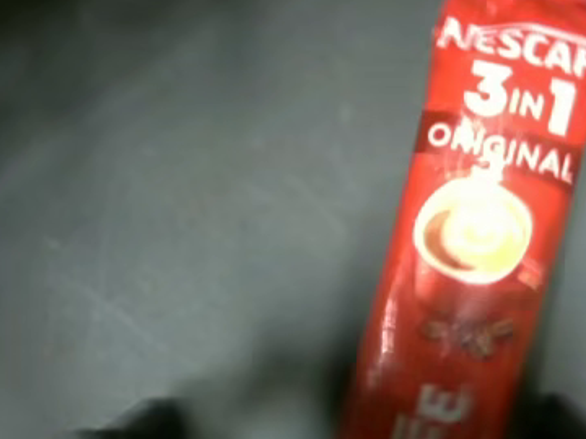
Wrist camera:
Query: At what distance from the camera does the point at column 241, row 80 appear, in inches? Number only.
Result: 3.9
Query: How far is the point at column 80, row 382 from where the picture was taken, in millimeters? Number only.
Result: 103
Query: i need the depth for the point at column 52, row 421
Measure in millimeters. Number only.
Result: 103
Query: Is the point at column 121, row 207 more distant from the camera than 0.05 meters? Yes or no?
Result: Yes.
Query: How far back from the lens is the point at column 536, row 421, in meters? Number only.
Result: 0.085
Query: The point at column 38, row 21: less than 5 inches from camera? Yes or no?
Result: Yes.
